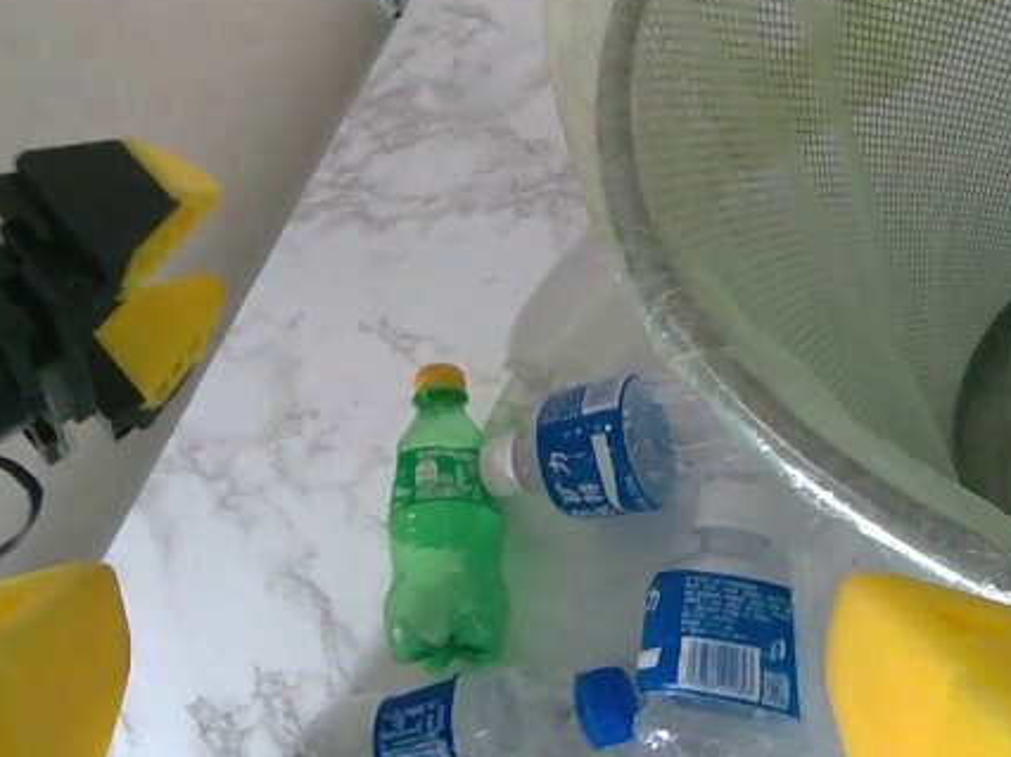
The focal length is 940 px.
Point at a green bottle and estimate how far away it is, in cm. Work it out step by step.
Position in the image: (449, 599)
Opposite edges: (390, 514), (499, 514)
Apparent size = 499 - 390 = 109 px
Physical size ≈ 5.6 cm
Distance = focal length × physical size / apparent size = 940 × 5.6 / 109 = 48.3 cm
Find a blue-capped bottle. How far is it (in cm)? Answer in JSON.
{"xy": [480, 741], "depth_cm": 39.7}
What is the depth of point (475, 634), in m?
0.450
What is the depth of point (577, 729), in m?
0.424
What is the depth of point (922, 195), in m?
0.331
